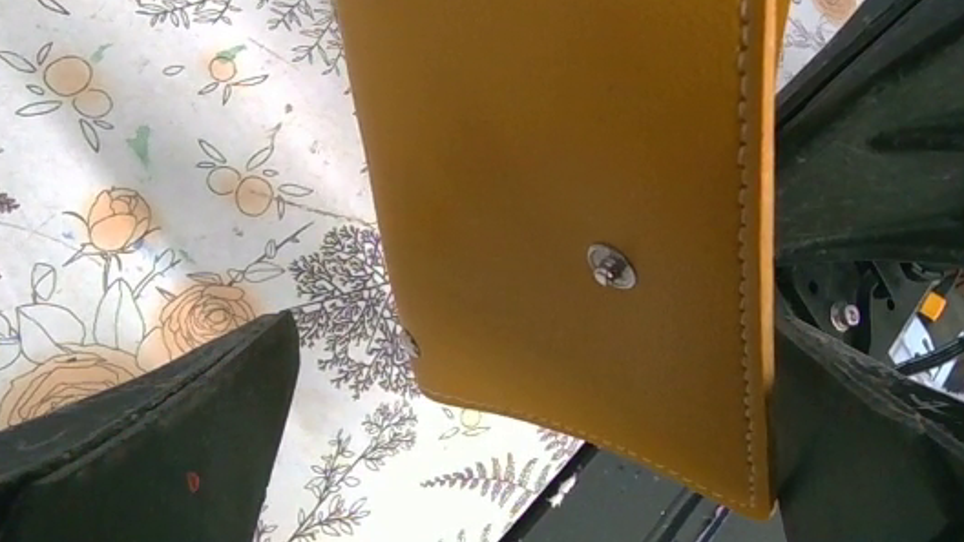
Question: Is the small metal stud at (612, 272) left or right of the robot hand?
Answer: right

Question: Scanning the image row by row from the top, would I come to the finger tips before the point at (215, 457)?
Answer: yes

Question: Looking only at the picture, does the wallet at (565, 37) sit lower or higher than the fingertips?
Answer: higher

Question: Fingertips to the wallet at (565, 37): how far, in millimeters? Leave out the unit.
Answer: 67

